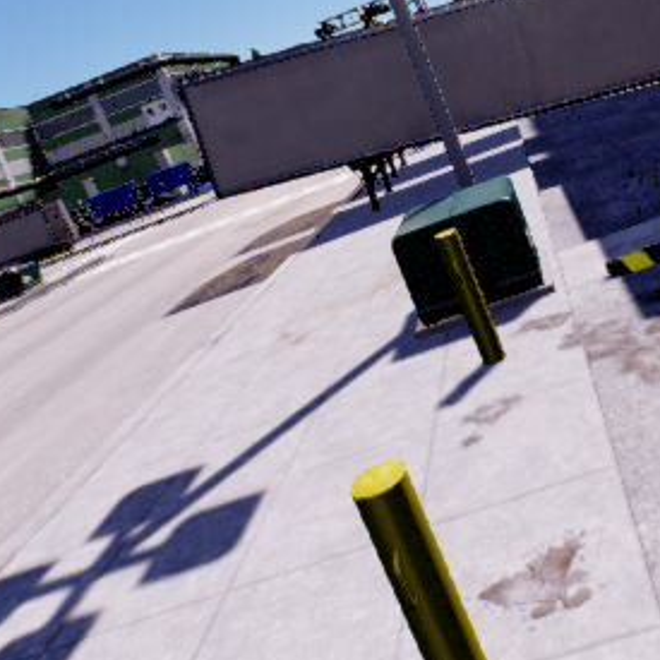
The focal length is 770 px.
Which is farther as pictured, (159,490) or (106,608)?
(159,490)

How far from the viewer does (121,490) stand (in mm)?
7774

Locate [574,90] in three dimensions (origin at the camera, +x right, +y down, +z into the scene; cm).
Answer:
(536, -525, 1559)

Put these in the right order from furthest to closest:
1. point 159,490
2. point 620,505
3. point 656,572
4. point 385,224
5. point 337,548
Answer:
1. point 385,224
2. point 159,490
3. point 337,548
4. point 620,505
5. point 656,572

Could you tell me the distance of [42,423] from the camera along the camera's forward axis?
42.0 ft

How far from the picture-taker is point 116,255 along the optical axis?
3961cm

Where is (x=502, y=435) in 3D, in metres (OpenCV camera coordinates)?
(1.22, 0.69, 5.41)

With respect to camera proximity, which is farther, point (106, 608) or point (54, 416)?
point (54, 416)

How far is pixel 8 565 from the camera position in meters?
7.33

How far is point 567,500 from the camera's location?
14.4 feet

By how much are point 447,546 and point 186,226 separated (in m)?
37.0

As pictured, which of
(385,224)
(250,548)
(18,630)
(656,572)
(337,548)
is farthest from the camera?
(385,224)

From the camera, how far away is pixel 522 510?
4532mm

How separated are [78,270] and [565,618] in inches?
1408

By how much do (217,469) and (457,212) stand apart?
320 cm

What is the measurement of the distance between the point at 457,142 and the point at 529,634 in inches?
248

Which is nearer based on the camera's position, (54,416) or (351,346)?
(351,346)

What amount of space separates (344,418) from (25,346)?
16451mm

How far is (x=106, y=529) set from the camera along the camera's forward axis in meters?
7.08

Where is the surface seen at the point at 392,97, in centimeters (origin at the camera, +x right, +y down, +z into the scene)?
(140, -522, 1652)

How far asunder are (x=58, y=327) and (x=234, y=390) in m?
14.6

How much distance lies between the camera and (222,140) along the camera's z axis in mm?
17699

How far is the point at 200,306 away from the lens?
16792 millimetres
